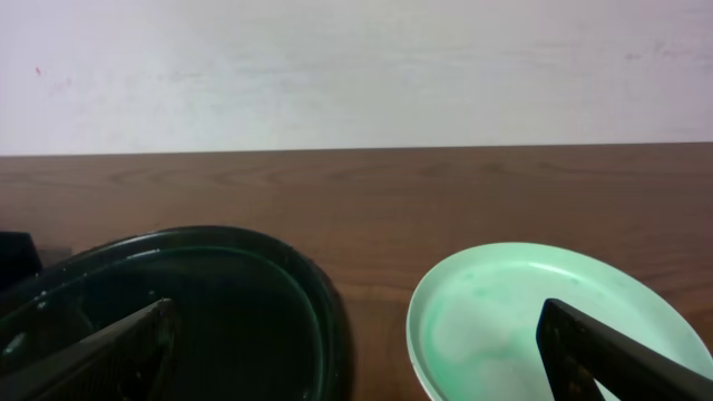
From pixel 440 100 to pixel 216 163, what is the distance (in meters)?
0.388

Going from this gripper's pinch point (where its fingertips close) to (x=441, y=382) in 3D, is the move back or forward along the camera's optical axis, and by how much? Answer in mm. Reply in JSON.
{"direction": "forward", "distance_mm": 144}

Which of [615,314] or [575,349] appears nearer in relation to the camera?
[575,349]

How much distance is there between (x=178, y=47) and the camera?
1.936ft

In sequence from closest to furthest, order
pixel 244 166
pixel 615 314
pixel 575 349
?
pixel 575 349, pixel 615 314, pixel 244 166

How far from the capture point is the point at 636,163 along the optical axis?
0.496 metres

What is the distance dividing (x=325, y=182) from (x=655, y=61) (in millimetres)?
482

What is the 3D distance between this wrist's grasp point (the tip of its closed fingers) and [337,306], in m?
0.220

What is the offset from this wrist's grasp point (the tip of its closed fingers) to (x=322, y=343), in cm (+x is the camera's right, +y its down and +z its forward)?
(-2.4, 7.8, 18.6)

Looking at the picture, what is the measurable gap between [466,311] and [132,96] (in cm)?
66.9

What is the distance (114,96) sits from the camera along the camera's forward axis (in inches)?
25.82

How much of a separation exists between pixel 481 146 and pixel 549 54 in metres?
0.159

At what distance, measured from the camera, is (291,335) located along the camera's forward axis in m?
0.292

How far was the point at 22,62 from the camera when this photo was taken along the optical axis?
654 mm

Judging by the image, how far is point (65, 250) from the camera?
438 millimetres

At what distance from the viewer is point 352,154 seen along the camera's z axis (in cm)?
60.5

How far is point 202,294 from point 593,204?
43.9 centimetres

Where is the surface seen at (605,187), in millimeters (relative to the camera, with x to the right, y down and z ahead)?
(315, -14, 447)

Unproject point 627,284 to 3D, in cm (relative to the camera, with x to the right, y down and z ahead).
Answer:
(20.9, 6.5, 27.2)

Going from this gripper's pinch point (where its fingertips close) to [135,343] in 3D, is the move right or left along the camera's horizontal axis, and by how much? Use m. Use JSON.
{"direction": "left", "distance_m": 0.049}

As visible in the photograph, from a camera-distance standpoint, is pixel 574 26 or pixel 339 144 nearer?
pixel 574 26

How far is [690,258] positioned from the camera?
331 millimetres

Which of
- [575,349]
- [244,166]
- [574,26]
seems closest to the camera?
[575,349]

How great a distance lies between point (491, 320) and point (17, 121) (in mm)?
937

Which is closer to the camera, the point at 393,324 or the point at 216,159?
the point at 393,324

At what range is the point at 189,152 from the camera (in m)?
0.686

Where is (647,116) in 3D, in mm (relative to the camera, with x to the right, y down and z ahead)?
(431, -121, 524)
